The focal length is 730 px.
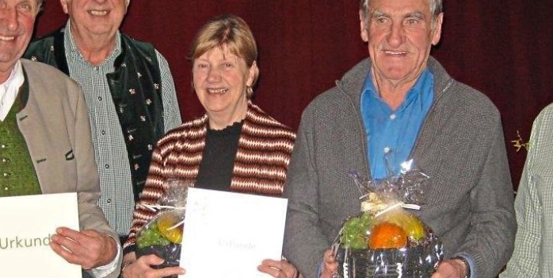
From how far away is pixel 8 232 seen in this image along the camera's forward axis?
2705 millimetres

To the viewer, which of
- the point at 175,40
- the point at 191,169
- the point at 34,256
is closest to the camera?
the point at 34,256

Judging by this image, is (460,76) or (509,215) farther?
(460,76)

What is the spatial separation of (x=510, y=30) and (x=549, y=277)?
3490 millimetres

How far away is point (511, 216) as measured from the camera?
9.19ft

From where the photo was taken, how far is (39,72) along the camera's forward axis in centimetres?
320

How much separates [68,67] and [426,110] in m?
1.88

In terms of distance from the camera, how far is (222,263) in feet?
9.50

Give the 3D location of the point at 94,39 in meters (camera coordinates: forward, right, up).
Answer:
(3.71, -0.93, 0.51)

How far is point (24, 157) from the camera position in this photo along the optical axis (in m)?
2.95

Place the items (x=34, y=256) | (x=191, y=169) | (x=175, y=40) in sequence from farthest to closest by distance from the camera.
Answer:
1. (x=175, y=40)
2. (x=191, y=169)
3. (x=34, y=256)

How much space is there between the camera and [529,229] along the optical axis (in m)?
3.09

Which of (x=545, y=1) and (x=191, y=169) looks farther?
(x=545, y=1)

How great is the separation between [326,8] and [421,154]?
3179 millimetres

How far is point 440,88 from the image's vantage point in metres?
2.89

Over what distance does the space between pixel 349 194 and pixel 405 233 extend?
15.4 inches

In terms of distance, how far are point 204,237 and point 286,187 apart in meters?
0.40

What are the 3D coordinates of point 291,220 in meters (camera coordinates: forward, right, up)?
(2.92, 0.06, -0.33)

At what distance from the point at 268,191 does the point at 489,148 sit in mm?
960

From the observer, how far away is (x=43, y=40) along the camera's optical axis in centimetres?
380

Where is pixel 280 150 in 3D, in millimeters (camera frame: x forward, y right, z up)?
(3265, 19, -52)

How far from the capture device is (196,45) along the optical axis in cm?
335

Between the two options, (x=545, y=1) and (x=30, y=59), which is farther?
(x=545, y=1)
